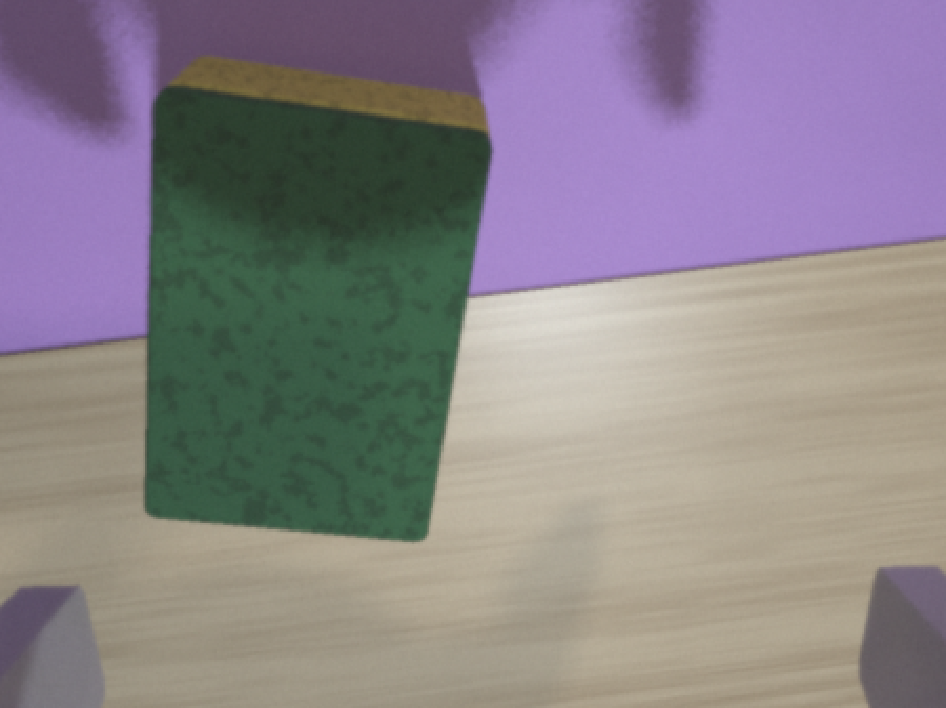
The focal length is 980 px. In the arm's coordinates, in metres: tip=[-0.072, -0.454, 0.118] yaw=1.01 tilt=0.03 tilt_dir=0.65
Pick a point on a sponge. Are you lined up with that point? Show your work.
Sponge: at (305, 295)
Where the gripper would land: (463, 292)
Gap right in the picture ~ -0.028 m
Gap up in the picture ~ 0.015 m
Picture right, in the arm's axes = (cos(yaw), sin(yaw)) = (cos(1.01), sin(1.01)) = (0.532, 0.847)
Picture up, in the arm's axes = (-sin(yaw), cos(yaw)) = (-0.847, 0.532)
Move = gap right * picture right + gap up * picture up = -0.028 * (0.532, 0.847) + 0.015 * (-0.847, 0.532) = (-0.028, -0.016) m
Target = tip + move = (-0.072, -0.454) + (-0.028, -0.016) = (-0.100, -0.470) m
Length of the move = sqrt((-0.028)**2 + (-0.016)**2) = 0.032 m
Lined up (within 0.02 m)? 0.032 >= 0.02, so no
